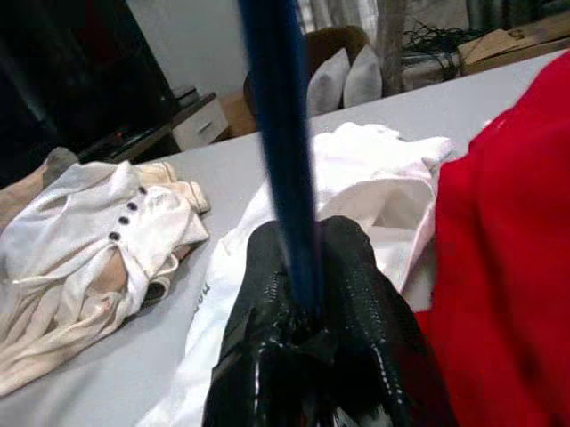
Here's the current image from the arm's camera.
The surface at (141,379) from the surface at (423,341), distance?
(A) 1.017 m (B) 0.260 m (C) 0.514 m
B

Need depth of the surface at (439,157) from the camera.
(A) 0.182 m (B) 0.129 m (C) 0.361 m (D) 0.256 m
C

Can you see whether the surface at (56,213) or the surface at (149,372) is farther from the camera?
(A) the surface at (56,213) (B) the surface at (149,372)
A

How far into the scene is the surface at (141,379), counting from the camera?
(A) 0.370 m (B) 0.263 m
B

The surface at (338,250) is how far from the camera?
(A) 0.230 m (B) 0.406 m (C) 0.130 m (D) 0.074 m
D

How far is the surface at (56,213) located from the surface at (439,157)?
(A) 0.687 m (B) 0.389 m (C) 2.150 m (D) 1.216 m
B

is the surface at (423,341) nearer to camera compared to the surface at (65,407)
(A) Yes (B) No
A

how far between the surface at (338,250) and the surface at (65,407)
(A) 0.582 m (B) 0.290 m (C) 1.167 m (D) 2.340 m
B

